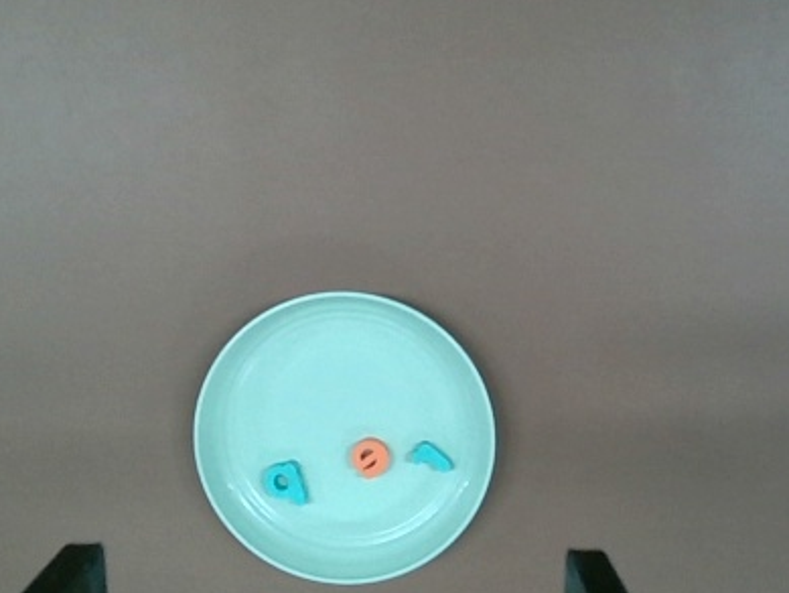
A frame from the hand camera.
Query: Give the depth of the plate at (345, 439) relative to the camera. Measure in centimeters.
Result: roughly 53.3 centimeters
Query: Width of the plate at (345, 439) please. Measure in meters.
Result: roughly 0.196 meters
